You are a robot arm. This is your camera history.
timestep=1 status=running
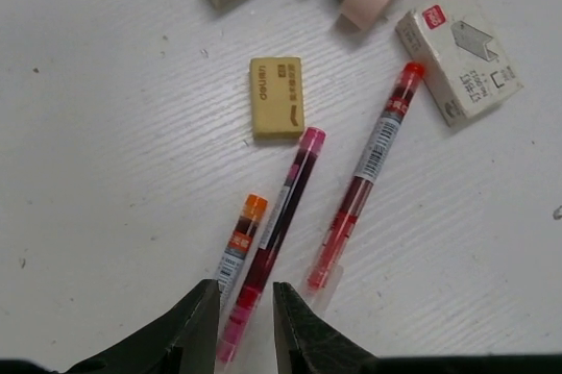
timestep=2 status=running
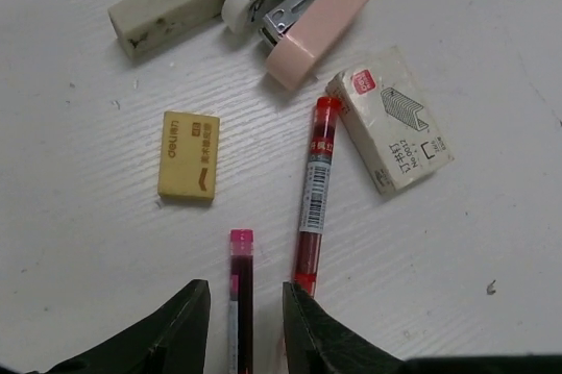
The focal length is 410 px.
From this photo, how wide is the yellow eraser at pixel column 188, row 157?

2.1 centimetres or so.

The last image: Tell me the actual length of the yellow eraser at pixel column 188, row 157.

3.4 centimetres, roughly.

